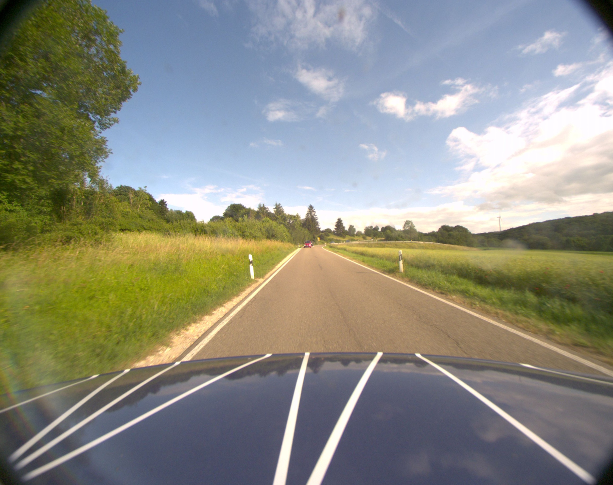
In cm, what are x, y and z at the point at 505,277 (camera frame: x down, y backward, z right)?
(91, -602, 553)

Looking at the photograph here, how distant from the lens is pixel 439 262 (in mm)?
9825

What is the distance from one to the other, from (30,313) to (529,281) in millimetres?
10365

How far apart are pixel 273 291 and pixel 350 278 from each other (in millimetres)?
3686

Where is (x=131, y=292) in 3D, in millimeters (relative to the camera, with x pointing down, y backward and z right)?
(1094, -4973, -4065)

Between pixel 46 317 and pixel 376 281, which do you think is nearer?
pixel 46 317

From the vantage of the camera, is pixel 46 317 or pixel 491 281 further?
pixel 491 281

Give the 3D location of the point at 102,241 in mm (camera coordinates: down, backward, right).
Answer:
(-196, -11506, -10961)

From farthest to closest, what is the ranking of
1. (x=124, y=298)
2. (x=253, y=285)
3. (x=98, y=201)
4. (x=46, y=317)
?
1. (x=98, y=201)
2. (x=253, y=285)
3. (x=124, y=298)
4. (x=46, y=317)

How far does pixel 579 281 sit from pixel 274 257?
17.3m

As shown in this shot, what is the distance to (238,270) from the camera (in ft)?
35.3

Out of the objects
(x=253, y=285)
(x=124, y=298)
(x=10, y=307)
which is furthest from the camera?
(x=253, y=285)

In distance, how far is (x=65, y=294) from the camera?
4.34m

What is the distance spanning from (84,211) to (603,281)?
20.3 m

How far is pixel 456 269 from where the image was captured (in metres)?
8.66

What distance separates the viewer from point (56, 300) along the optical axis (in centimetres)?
394

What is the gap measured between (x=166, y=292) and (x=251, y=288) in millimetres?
2906

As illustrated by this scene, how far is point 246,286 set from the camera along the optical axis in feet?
26.8

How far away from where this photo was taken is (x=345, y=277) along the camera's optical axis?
9744mm

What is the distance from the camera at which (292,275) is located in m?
11.0

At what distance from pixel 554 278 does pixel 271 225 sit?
98.9 ft

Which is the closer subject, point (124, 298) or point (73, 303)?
point (73, 303)

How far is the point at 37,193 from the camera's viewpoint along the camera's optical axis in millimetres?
6303
